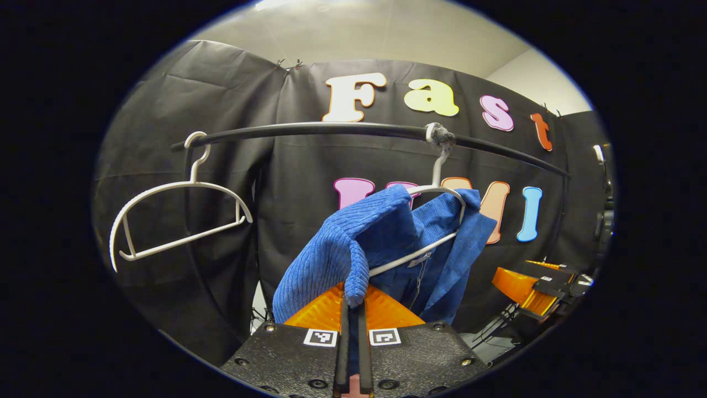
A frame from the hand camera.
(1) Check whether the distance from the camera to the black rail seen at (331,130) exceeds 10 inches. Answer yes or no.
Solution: No.
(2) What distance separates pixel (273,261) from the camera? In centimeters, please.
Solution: ~65.9 centimeters.
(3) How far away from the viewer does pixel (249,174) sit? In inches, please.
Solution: ~22.3 inches.
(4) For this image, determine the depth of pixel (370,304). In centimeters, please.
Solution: ~10.0 centimeters.
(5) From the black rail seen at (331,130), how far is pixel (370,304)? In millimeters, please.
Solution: ~195 millimeters.
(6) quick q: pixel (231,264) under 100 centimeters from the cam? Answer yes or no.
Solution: Yes.
